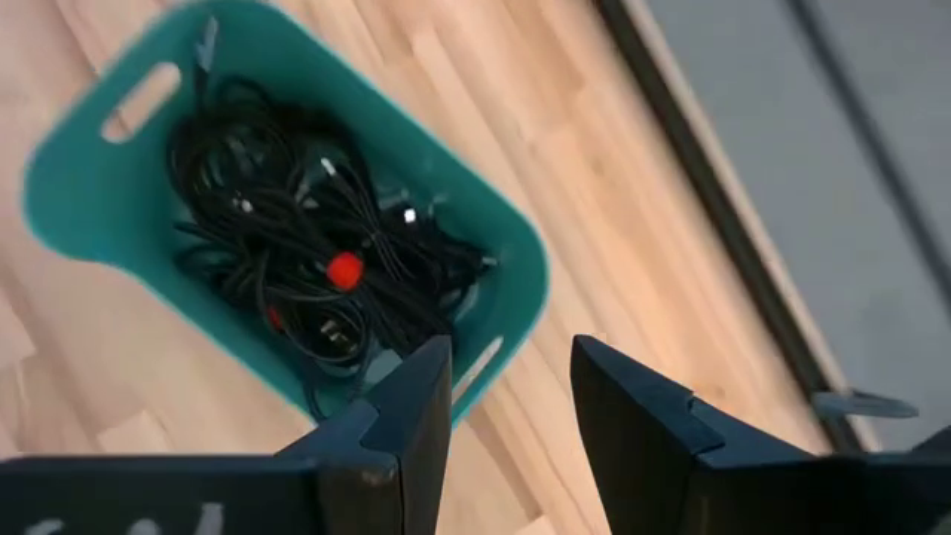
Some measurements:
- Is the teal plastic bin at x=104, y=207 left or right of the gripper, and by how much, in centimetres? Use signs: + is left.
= +25.5
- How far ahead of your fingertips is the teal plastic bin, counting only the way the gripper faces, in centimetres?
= 21.5
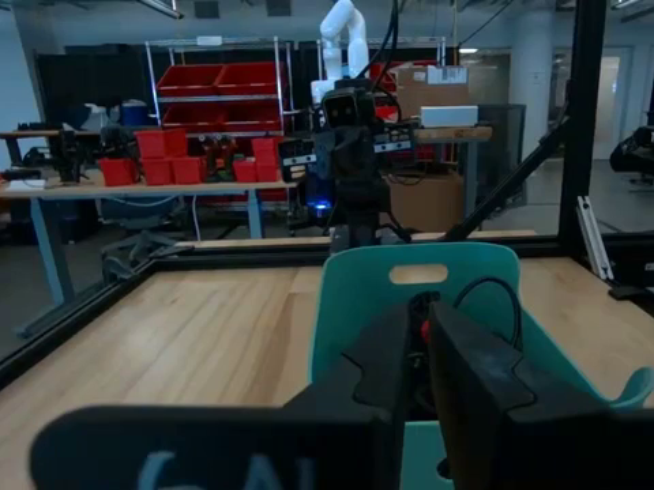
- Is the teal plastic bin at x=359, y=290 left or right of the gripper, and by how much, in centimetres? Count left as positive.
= +3.8
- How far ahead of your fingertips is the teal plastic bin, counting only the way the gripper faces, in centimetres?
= 31.5
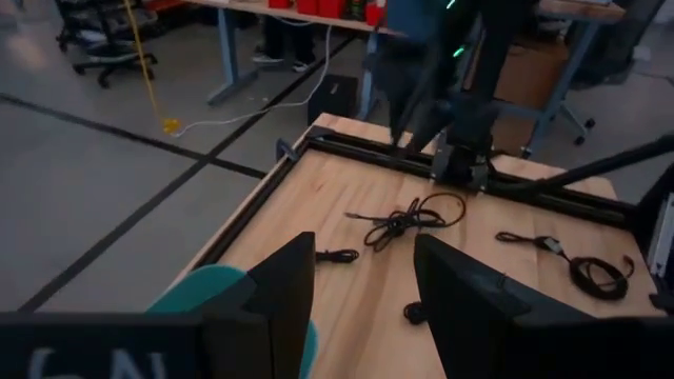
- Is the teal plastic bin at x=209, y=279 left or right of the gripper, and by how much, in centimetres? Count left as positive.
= +17.7
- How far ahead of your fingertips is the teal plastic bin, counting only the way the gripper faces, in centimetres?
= 27.1
